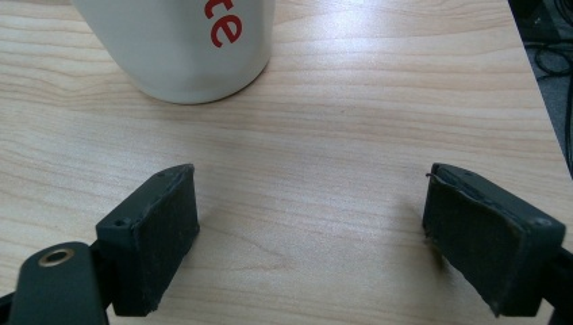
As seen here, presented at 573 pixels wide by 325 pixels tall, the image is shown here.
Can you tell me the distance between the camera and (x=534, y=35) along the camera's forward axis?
118.7 cm

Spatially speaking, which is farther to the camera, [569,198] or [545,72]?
[545,72]

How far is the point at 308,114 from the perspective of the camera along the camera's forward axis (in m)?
0.126

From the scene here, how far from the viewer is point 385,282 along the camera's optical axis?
94 mm

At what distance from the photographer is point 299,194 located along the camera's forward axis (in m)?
0.109

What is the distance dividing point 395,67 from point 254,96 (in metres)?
0.067

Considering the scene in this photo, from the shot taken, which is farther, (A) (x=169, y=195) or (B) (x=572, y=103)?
(B) (x=572, y=103)

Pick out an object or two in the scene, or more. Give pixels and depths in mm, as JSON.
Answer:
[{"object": "cup", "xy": [183, 46], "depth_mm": 100}]

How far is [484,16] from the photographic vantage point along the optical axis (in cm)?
15.3

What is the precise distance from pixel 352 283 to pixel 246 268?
35 millimetres

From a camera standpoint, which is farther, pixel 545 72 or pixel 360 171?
pixel 545 72

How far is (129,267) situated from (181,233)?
1.9cm

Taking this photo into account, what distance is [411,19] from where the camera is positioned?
15.3cm

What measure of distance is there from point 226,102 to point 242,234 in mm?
60

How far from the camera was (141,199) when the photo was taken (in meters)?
0.067

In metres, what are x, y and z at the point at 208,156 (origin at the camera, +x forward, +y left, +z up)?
(0.117, 0.031, 0.002)

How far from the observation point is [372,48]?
0.144 meters

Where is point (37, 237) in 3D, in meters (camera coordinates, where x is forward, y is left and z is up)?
(0.103, 0.088, -0.027)
